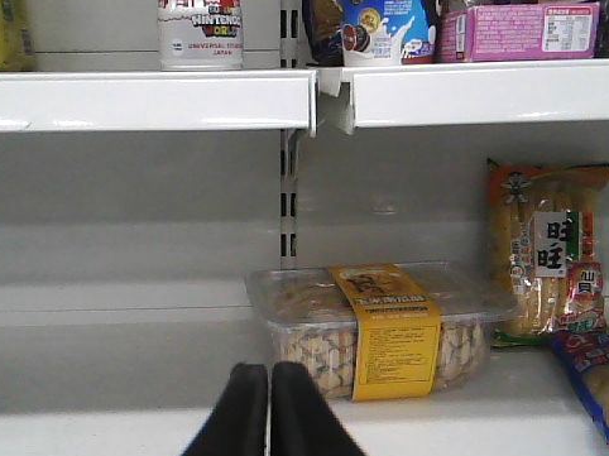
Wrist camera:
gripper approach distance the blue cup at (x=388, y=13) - 377 millimetres
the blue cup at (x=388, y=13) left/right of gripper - Right
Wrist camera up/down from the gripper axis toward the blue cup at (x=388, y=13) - Up
